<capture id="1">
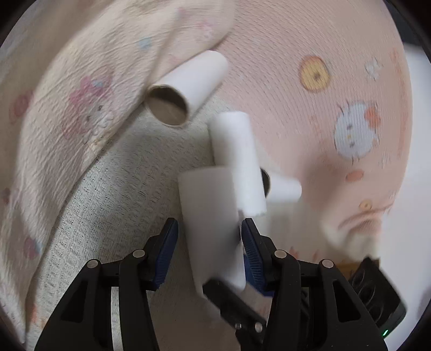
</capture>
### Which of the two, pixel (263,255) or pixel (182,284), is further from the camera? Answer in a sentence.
My answer is pixel (182,284).

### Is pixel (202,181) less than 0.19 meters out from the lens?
Yes.

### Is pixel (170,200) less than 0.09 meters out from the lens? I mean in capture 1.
No.

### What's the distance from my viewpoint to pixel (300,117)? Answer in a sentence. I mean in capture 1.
Pixel (300,117) sits about 0.250 meters away.

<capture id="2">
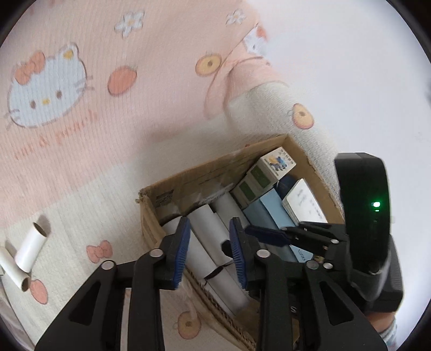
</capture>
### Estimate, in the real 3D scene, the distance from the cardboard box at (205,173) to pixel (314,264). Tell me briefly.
Straight line: 0.159 meters.

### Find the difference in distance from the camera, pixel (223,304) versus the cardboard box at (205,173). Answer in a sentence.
It's 0.042 meters farther away.

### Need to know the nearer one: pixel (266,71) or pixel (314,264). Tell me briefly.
Closer: pixel (314,264)

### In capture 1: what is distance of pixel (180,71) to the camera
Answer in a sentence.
The camera is 0.116 meters from pixel (180,71).

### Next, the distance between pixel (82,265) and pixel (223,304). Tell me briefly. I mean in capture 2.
approx 0.293 meters

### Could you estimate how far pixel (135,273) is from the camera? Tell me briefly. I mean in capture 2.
Roughly 0.064 meters.

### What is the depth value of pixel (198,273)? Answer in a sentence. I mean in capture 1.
The camera is 0.116 meters from pixel (198,273).

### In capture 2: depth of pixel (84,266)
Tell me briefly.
Around 0.229 meters.

